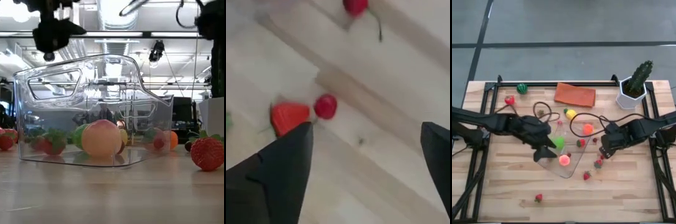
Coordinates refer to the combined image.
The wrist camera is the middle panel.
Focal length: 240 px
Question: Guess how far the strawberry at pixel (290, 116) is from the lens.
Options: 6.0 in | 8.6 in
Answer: 8.6 in

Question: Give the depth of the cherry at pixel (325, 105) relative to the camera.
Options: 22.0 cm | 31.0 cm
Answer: 22.0 cm

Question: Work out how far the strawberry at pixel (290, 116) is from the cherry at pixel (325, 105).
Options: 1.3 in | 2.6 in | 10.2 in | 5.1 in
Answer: 1.3 in

